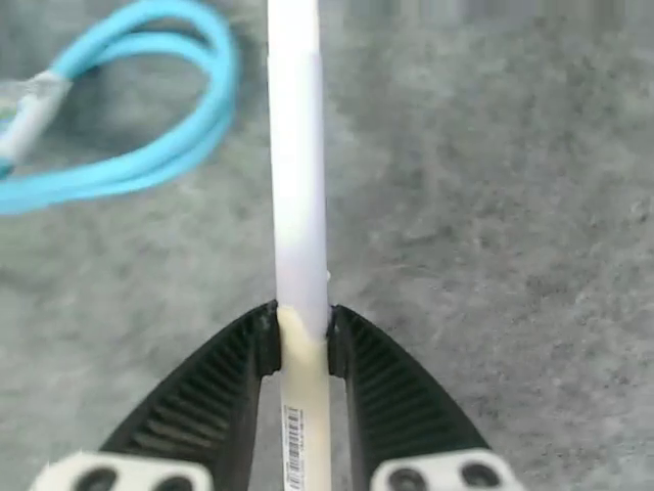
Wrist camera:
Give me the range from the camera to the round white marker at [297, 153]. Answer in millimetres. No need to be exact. 118 millimetres
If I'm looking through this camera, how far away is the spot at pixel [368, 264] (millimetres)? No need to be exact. 167 millimetres
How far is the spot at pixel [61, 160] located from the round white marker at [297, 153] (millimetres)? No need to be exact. 88 millimetres
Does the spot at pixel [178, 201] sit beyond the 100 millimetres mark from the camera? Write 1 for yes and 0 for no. 1
